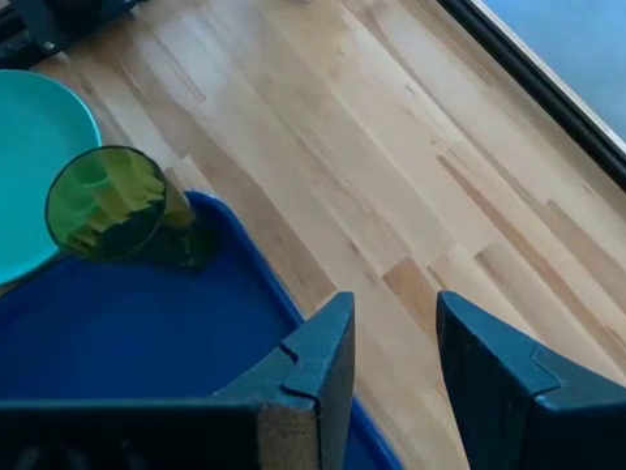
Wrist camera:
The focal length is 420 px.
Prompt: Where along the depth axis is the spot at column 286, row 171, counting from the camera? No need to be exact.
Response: 49cm

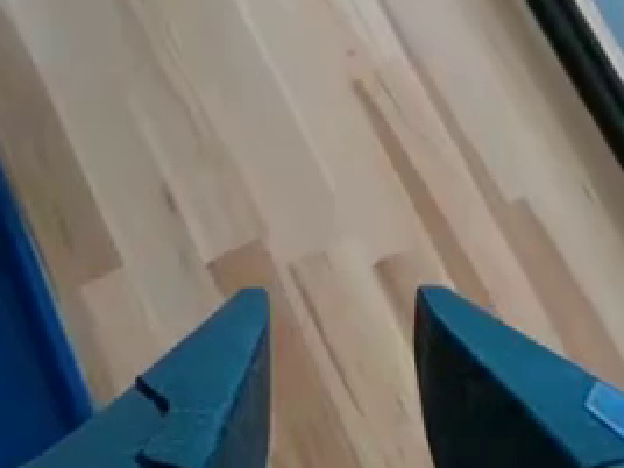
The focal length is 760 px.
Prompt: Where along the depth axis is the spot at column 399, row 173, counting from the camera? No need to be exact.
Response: 49cm

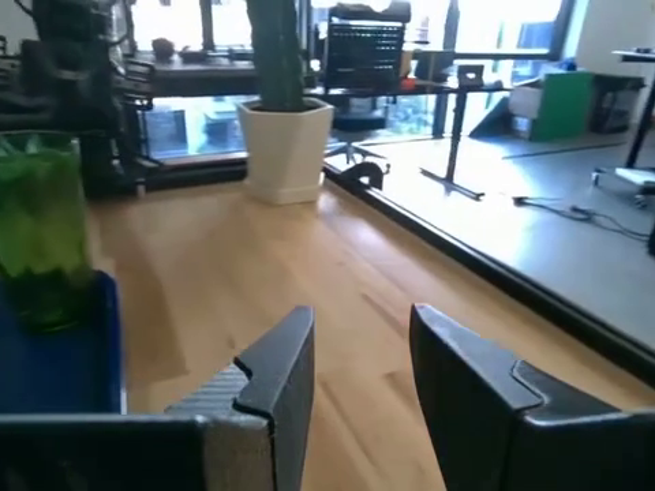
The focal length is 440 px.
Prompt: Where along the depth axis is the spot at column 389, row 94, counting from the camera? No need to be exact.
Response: 262cm

